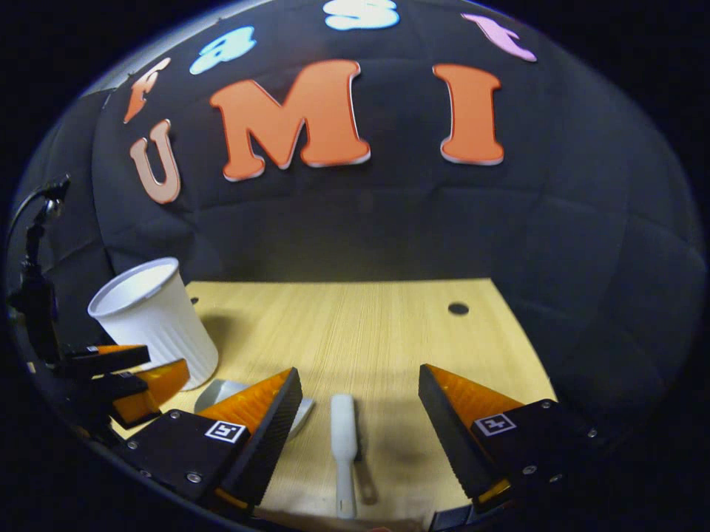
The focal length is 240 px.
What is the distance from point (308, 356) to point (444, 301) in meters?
0.324

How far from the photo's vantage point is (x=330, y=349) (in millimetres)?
416

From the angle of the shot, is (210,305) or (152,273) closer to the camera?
(152,273)

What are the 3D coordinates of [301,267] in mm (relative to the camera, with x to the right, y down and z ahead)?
(-132, 1, 595)

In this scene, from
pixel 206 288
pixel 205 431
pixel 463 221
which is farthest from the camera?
pixel 206 288

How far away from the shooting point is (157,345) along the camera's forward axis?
248 millimetres

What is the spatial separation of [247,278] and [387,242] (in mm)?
396

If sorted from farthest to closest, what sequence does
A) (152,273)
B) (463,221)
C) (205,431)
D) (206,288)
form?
1. (206,288)
2. (463,221)
3. (152,273)
4. (205,431)

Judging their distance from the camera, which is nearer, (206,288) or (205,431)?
(205,431)

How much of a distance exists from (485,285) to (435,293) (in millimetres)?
139

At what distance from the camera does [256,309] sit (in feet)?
1.819

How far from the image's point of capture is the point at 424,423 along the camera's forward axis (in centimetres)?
25.6

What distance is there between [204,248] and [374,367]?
1.807ft

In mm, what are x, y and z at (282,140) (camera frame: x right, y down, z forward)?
(-135, -281, 400)

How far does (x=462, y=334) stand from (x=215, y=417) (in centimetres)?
44.3

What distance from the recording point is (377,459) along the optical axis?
0.686 ft

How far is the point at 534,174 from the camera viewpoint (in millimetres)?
360

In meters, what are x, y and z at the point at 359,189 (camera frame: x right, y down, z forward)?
(0.009, -0.170, 0.454)

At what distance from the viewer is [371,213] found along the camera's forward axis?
0.484 meters

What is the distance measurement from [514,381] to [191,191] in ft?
2.684

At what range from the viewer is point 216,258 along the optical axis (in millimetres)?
596

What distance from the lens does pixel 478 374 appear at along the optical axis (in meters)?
0.321
